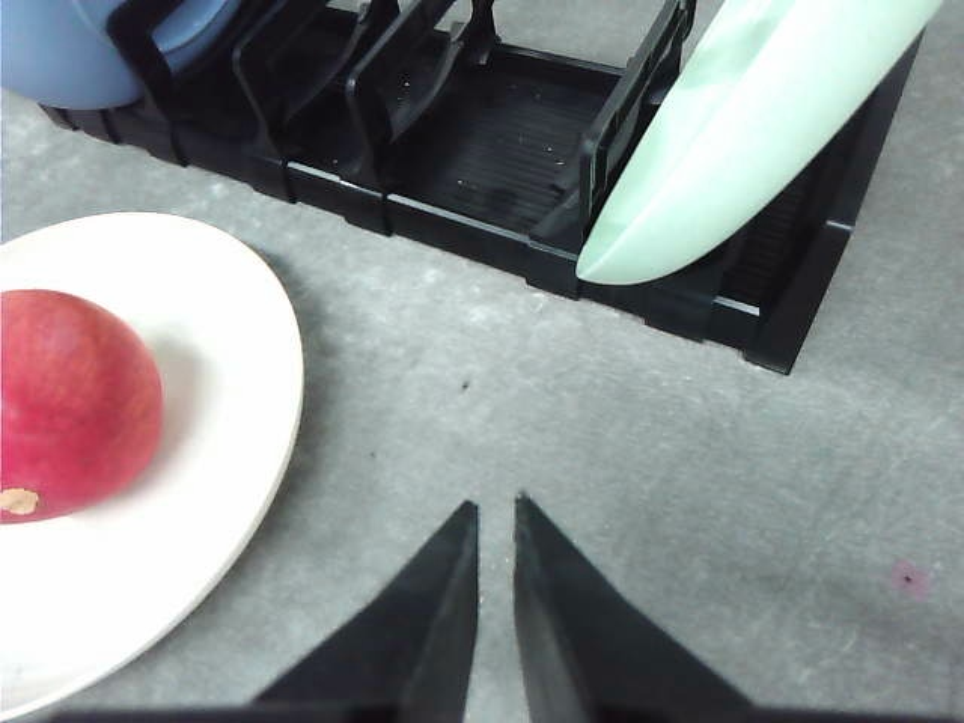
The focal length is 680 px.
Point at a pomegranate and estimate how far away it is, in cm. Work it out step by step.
Position in the image: (70, 405)
Edges: (82, 298), (82, 508)
Span in the image = 508 − 298 = 210 px
True span ≈ 7.1 cm
Distance = focal length × true span / span in the image = 680 × 7.1 / 210 = 23.0 cm
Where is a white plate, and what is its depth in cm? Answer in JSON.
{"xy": [228, 377], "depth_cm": 27.6}
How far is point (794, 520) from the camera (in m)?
0.22
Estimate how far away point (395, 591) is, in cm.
9.0
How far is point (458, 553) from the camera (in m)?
0.10
